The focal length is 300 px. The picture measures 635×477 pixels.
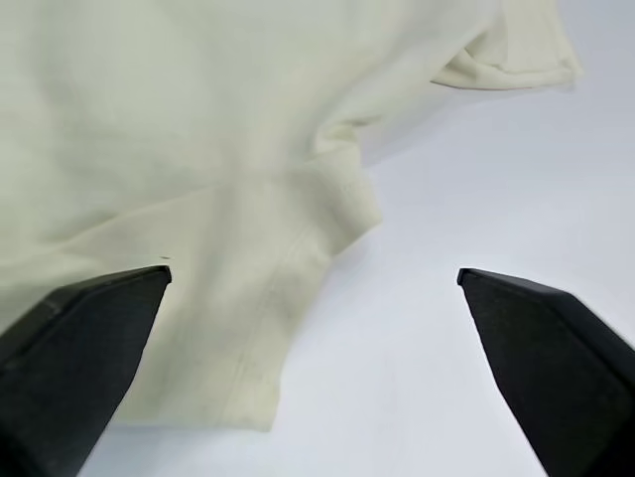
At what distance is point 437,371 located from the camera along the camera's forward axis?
0.15m

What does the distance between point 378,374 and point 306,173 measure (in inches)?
4.11

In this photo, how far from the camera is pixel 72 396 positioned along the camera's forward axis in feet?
0.20

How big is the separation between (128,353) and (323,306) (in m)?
0.09

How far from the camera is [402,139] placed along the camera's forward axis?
0.17m

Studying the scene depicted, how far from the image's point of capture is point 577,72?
0.793 ft

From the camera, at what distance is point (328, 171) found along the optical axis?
14.4 centimetres

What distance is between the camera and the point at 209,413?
12.4 centimetres

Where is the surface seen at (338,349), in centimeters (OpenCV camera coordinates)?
(1.1, 4.6, 14.7)

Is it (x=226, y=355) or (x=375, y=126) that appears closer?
(x=226, y=355)

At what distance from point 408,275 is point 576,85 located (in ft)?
0.76

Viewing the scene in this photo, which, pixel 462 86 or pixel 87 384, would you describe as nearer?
pixel 87 384

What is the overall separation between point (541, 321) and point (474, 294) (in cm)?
2.7

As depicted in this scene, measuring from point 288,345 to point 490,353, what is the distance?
0.09m

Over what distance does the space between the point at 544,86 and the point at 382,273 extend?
206 millimetres

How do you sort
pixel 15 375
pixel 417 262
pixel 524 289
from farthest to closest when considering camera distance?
1. pixel 417 262
2. pixel 524 289
3. pixel 15 375

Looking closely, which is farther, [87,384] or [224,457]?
[224,457]

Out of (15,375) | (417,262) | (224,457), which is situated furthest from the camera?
(417,262)

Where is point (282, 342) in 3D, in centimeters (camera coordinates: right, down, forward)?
(-1.6, 4.1, 14.0)

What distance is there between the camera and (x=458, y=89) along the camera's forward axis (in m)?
0.20

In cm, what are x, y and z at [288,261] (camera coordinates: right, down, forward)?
(-1.3, 0.3, 14.0)

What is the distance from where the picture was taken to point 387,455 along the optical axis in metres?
0.14

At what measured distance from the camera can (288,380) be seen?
13.9 cm
